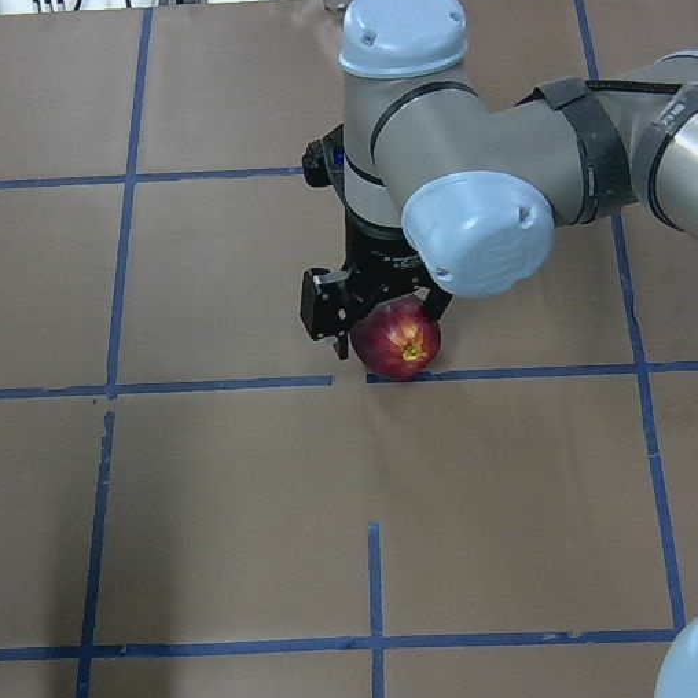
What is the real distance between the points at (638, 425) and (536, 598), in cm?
18.3
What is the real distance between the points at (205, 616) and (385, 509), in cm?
17.7
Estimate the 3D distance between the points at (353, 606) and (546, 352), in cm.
29.3
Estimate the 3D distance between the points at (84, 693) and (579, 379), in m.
0.502
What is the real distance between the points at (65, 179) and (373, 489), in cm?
46.8
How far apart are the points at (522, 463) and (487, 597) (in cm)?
12.2
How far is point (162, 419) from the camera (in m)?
0.877
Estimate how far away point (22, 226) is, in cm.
98.3
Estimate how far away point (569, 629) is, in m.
0.781
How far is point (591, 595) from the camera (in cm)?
79.5
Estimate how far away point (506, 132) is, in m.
0.535
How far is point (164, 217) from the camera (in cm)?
97.3
